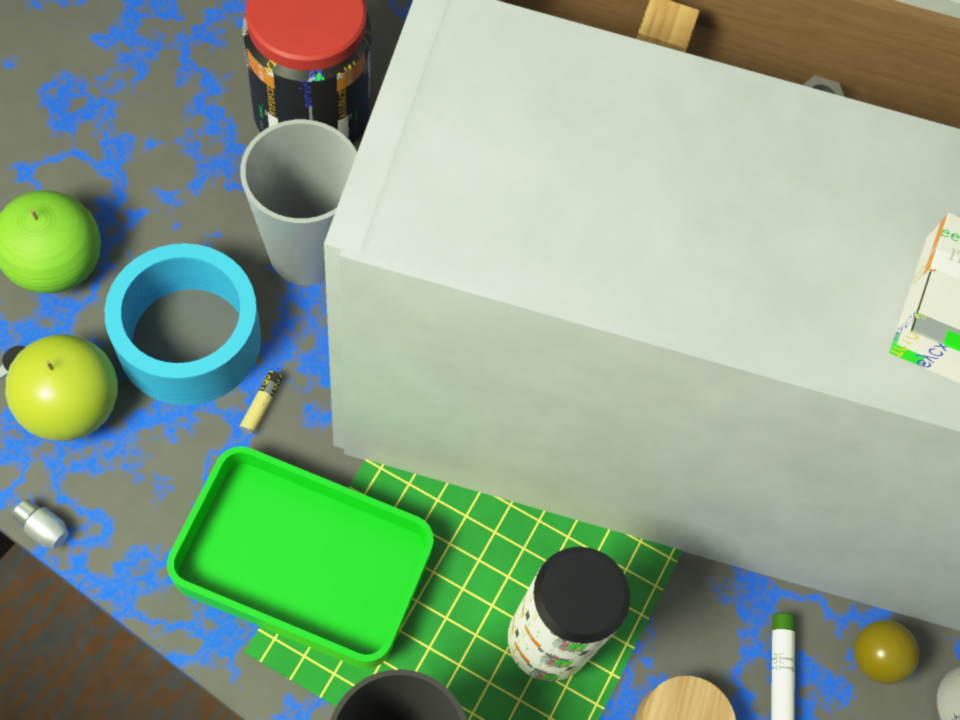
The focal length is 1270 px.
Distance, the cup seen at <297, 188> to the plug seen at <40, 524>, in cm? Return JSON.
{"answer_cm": 27.8}
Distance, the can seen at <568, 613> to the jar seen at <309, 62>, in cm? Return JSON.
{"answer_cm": 39.3}
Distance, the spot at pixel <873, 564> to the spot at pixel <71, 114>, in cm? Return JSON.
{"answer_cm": 63.5}
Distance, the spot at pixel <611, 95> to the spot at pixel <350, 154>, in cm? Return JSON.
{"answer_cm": 23.2}
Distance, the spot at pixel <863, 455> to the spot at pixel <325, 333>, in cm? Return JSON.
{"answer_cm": 39.2}
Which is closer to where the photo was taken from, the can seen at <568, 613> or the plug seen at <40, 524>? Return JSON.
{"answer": "can"}
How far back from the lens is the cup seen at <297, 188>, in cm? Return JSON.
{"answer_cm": 87.3}
